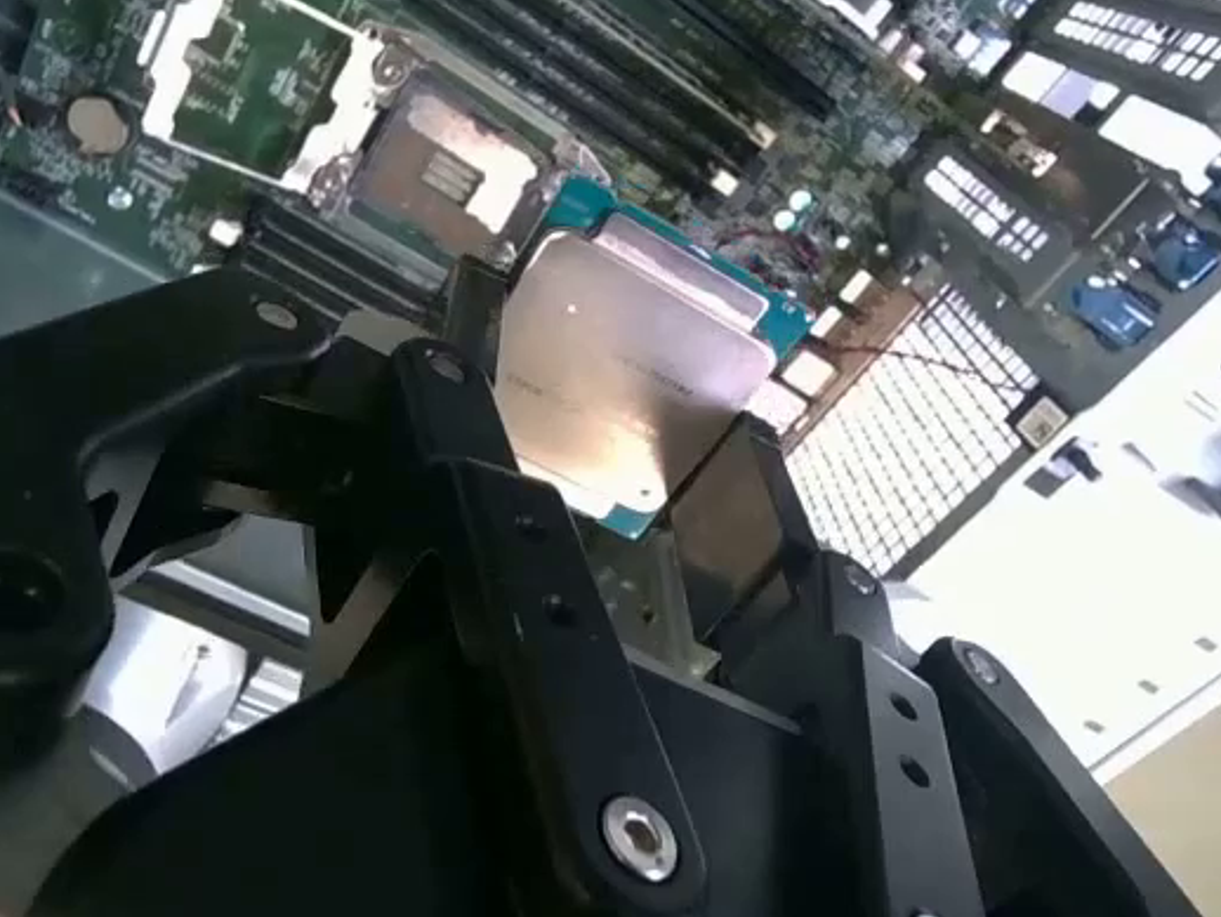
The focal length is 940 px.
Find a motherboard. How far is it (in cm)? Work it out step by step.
Position in the image: (373, 48)
Edge pixels: (22, 78), (986, 78)
Size in the image = 986 - 22 = 964 px
True size ≈ 34.2 cm
Distance from the camera = focal length · true size / size in the image = 940 · 34.2 / 964 = 33.3 cm
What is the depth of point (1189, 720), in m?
0.552
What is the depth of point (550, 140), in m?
0.338
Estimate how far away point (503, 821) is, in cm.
6.5
